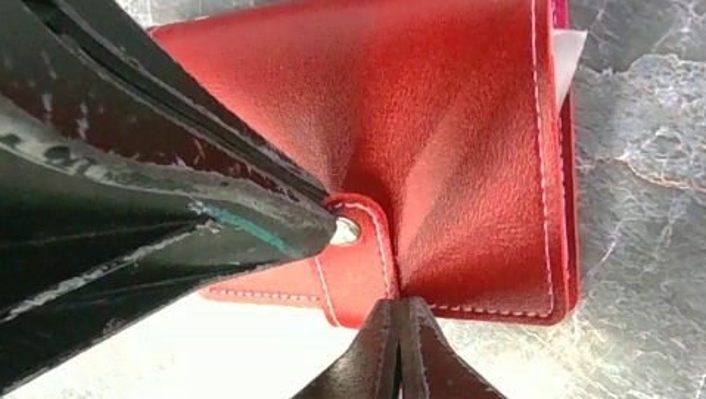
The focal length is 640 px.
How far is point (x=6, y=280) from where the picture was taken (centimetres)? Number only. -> 9.4
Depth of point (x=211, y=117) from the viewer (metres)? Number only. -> 0.104
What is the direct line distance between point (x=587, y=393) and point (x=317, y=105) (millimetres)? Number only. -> 96
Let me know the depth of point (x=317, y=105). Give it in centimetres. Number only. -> 14.4
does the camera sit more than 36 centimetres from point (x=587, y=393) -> no
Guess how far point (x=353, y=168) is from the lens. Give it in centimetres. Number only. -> 14.6
